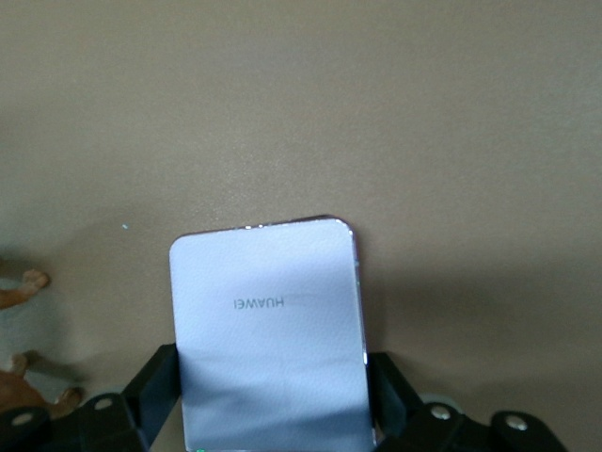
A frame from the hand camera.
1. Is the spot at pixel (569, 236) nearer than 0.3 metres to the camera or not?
yes
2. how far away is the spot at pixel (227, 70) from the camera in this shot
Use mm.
162
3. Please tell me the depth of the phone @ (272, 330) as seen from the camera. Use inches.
5.4
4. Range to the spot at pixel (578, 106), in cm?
14.0
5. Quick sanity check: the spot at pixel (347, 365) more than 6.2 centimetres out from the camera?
yes
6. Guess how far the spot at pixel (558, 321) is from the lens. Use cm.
13.7
